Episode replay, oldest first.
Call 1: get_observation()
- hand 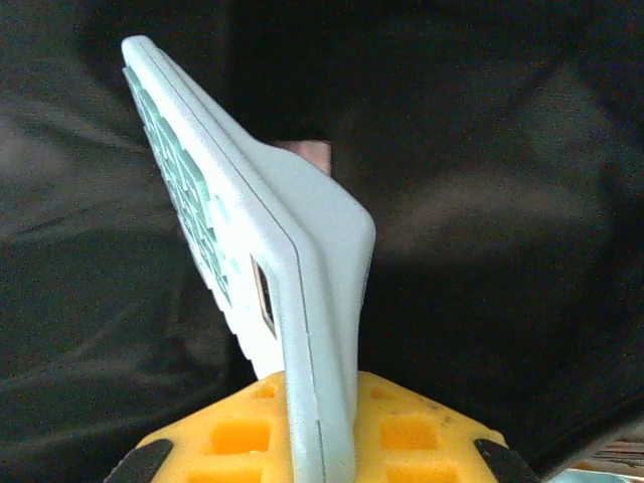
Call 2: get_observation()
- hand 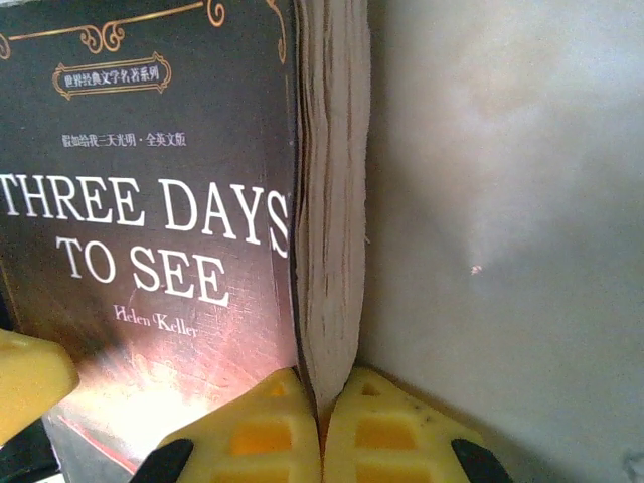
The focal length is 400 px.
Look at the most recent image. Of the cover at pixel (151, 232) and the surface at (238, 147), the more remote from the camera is the cover at pixel (151, 232).
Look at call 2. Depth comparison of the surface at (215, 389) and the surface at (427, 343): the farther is the surface at (215, 389).
